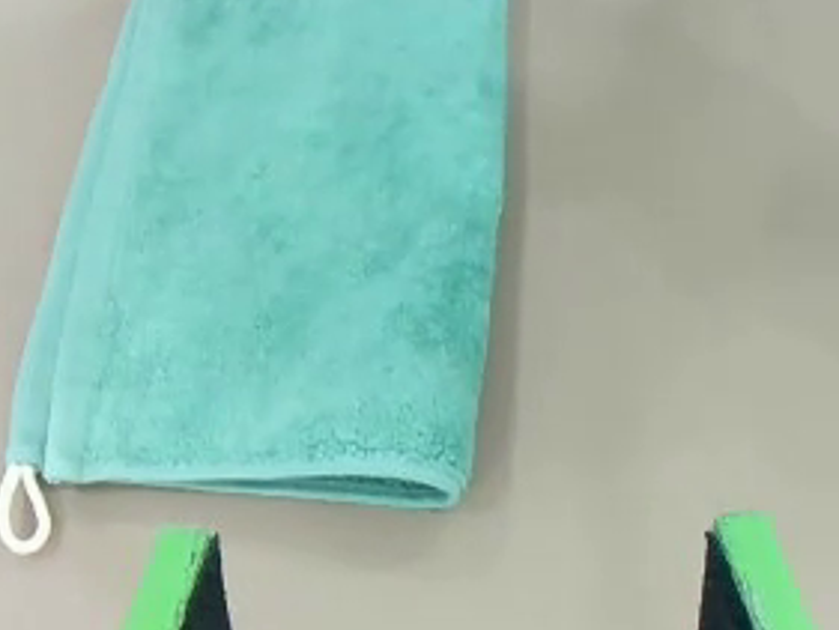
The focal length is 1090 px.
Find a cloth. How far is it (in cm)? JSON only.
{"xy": [264, 320], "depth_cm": 40.8}
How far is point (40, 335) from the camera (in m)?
0.41
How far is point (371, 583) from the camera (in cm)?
36.0
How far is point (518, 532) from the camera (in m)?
0.37
